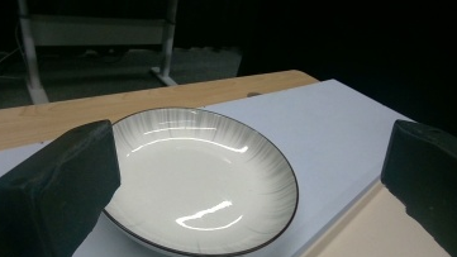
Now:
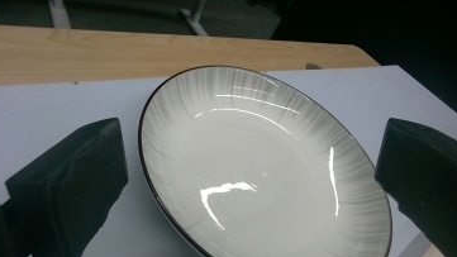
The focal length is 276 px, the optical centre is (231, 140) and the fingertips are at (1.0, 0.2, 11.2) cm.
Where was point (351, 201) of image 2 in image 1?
[272, 192]
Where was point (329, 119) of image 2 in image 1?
[251, 132]
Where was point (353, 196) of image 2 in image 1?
[273, 187]
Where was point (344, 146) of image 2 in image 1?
[266, 150]
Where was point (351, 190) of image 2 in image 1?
[272, 183]
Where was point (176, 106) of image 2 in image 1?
[120, 145]
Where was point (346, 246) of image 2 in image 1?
[265, 223]
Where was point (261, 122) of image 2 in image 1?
[197, 144]
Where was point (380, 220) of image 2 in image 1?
[290, 199]
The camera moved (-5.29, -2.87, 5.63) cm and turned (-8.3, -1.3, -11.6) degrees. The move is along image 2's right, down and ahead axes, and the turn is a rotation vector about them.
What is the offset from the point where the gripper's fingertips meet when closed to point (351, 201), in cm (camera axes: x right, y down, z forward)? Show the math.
In image 1: (272, 192)
Lens distortion: small
Without the rotation = (272, 192) rotated by (8.3, 1.3, 11.6) degrees = (270, 159)
Parallax in x = 270 - 351 = -81 px
Pixels from centre = 270 - 231 = 39 px
Depth = (focal length * move right - pixels from centre * move ahead) / parallax = (276 * (-5.29) - 39 * 5.63) / (-81) = (-1460.04 - 219.57) / (-81) = -1679.61 / (-81) = 20.7 cm
Right of the camera = (x - centre x) * depth / focal length = (351 - 231) * 20.7 / 276 = 9.0 cm
Down from the camera = (y - centre y) * depth / focal length = (201 - 140) * 20.7 / 276 = 4.6 cm
From the fingertips = (right, down, depth) - fingertips = (9.0, 4.6, 20.7) - (1.0, 0.2, 11.2) = (8.0, 4.4, 9.5) cm
Between the fingers? no
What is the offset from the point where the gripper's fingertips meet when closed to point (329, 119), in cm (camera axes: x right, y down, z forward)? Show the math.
In image 1: (251, 132)
Lens distortion: small
Without the rotation = (251, 132) rotated by (8.3, 1.3, 11.6) degrees = (263, 97)
Parallax in x = 263 - 329 = -66 px
Pixels from centre = 263 - 231 = 32 px
Depth = (focal length * move right - pixels from centre * move ahead) / parallax = (276 * (-5.29) - 32 * 5.63) / (-66) = (-1460.04 - 180.16) / (-66) = -1640.2 / (-66) = 24.9 cm
Right of the camera = (x - centre x) * depth / focal length = (329 - 231) * 24.9 / 276 = 8.8 cm
Down from the camera = (y - centre y) * depth / focal length = (119 - 140) * 24.9 / 276 = -1.9 cm
From the fingertips = (right, down, depth) - fingertips = (8.8, -1.9, 24.9) - (1.0, 0.2, 11.2) = (7.8, -2.1, 13.7) cm
Between the fingers? no
